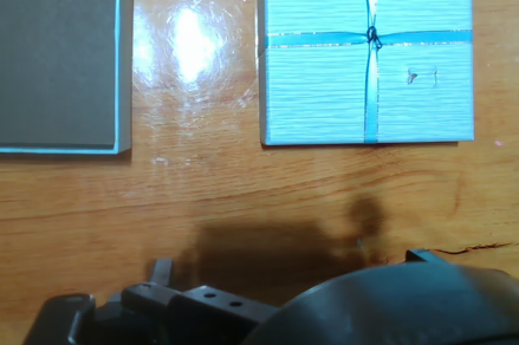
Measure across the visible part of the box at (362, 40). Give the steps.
Physical span: about 15.3 cm
Edges: (259, 42), (470, 38)
Span in pixels = sqrt((470 - 259)^2 + (42 - 38)^2) = 211 px
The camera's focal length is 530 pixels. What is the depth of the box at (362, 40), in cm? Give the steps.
Distance = focal length * physical span / span in pixels = 530 * 15.3 / 211 = 38.4 cm
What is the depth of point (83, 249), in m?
0.429
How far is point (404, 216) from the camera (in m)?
0.428
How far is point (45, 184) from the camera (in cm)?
42.9
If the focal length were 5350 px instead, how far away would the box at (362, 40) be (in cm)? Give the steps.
Distance = focal length * physical span / span in pixels = 5350 * 15.3 / 211 = 387.9 cm
